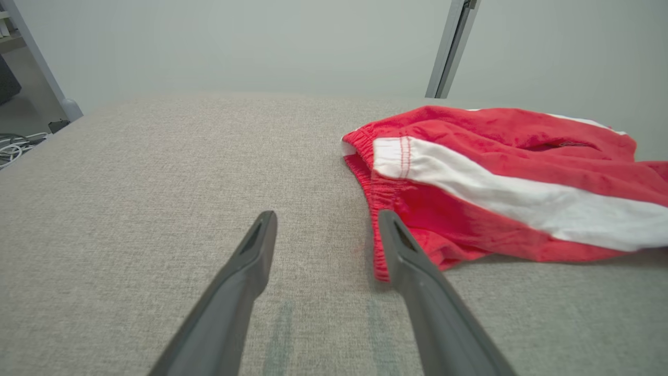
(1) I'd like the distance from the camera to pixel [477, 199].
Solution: The depth is 14.4 cm.
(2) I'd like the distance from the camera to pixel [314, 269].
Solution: The depth is 16.0 cm.
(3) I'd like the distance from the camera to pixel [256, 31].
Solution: The depth is 56.6 cm.
